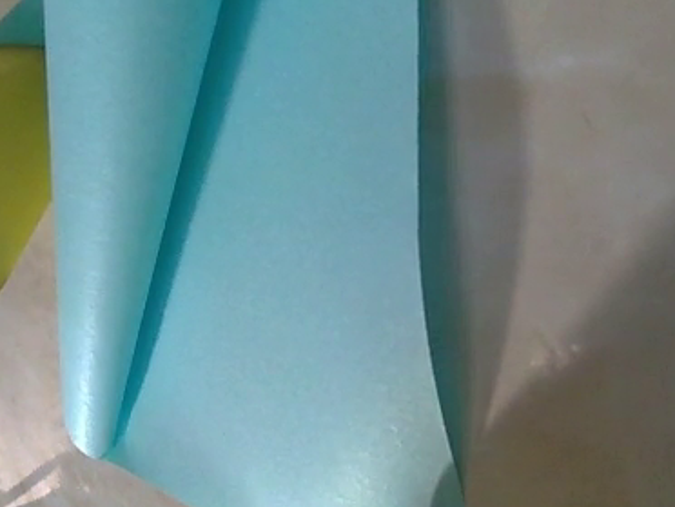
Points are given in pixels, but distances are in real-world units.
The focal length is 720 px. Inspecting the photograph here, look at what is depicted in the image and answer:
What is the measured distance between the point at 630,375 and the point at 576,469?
0.043 feet

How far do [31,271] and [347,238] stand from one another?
121 millimetres

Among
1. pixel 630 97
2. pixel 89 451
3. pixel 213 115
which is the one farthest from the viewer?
pixel 89 451

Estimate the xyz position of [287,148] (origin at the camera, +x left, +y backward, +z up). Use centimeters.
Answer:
(0.6, -8.9, 1.3)

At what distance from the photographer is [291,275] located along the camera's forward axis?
0.096m

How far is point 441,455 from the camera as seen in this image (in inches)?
3.26

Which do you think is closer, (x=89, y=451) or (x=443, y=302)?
(x=443, y=302)

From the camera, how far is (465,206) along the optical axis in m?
0.072

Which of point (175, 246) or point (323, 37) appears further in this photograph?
point (175, 246)

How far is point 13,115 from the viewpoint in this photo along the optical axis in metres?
0.114

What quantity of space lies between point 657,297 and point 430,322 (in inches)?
1.08

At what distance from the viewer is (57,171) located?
105 mm

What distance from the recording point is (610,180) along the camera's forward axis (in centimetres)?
5.9

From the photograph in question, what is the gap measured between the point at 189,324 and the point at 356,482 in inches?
1.58

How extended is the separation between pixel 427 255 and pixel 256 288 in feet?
0.107

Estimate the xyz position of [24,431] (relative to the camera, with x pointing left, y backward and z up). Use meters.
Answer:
(0.096, -0.227, -0.055)

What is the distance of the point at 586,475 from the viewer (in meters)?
0.067

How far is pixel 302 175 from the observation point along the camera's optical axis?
0.088m

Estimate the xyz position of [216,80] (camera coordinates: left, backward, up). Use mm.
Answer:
(15, -94, 22)

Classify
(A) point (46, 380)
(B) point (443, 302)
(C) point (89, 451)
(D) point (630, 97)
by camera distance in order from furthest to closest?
(A) point (46, 380)
(C) point (89, 451)
(B) point (443, 302)
(D) point (630, 97)

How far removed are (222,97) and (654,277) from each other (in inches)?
2.35

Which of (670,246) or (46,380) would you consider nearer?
(670,246)

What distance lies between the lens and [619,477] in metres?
0.065
